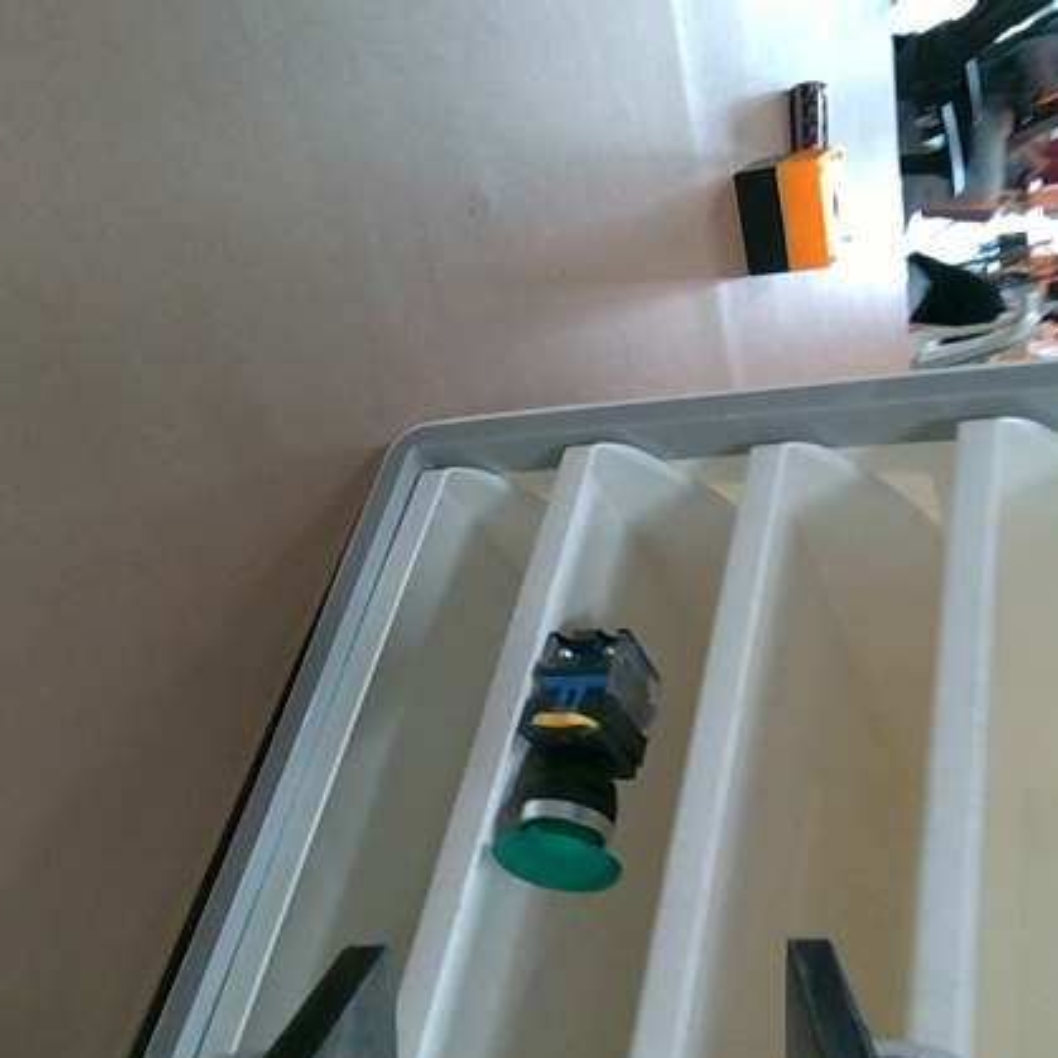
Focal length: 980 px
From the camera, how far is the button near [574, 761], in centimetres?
29.5 cm
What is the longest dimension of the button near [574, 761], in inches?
3.1 in
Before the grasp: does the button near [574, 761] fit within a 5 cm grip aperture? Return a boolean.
True
